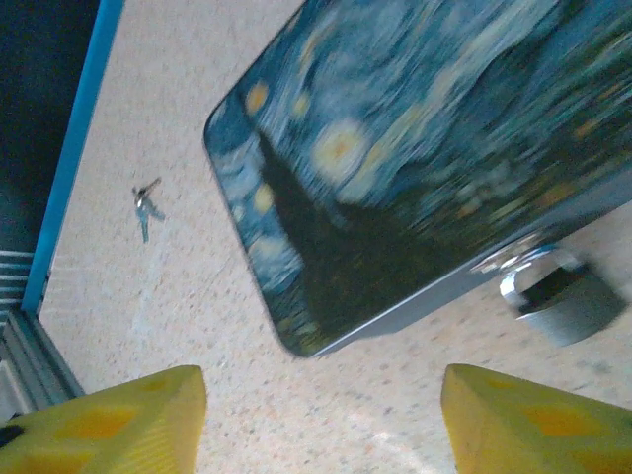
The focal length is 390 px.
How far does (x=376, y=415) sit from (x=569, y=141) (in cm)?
16.0

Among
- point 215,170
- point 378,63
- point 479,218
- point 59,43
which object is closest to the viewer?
point 479,218

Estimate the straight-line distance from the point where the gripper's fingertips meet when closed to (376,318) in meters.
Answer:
0.039

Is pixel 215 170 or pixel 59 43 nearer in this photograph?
pixel 215 170

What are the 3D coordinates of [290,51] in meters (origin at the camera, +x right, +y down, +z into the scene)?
(-0.011, -0.080, 0.162)

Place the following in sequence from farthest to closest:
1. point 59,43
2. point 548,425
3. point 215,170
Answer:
point 59,43 → point 215,170 → point 548,425

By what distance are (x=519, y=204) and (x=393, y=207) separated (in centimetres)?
3.8

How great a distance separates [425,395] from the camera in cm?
18.9

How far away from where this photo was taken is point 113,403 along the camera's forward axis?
0.236 ft

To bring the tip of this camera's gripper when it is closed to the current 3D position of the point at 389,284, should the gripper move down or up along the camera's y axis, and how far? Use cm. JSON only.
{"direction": "up", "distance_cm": 2.0}

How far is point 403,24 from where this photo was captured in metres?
0.131

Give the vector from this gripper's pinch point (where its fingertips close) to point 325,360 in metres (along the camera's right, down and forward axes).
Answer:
(0.003, 0.035, 0.133)

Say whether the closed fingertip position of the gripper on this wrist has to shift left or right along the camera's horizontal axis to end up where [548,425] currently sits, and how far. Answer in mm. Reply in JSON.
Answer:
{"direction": "right", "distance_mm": 41}

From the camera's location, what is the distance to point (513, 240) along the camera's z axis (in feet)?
0.344

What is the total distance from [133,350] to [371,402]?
0.245m

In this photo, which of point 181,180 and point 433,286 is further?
point 181,180

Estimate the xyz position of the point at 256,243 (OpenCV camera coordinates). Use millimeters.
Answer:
(-26, 1, 163)

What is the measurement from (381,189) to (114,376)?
354 millimetres

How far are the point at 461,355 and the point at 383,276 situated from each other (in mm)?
82

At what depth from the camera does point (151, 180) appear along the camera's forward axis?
36.3cm

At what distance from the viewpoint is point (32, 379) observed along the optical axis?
483 mm

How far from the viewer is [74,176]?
0.506 metres

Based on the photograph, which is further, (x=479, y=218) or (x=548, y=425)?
(x=479, y=218)

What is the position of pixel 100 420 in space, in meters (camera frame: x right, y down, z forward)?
(-0.041, 0.034, 0.072)

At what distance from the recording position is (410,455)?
0.190 m

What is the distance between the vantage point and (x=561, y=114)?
100 mm
